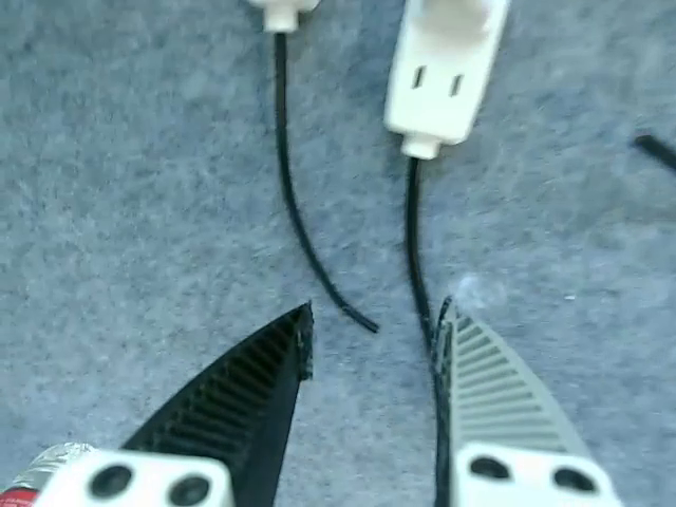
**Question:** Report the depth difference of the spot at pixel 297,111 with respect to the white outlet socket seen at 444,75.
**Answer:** Subtracting the depth of the white outlet socket seen at 444,75 from that of the spot at pixel 297,111 gives 3.3 cm.

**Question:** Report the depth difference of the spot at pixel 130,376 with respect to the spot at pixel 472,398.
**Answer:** Subtracting the depth of the spot at pixel 472,398 from that of the spot at pixel 130,376 gives 14.5 cm.

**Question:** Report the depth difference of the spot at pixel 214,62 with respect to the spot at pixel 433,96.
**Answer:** Subtracting the depth of the spot at pixel 433,96 from that of the spot at pixel 214,62 gives 2.8 cm.

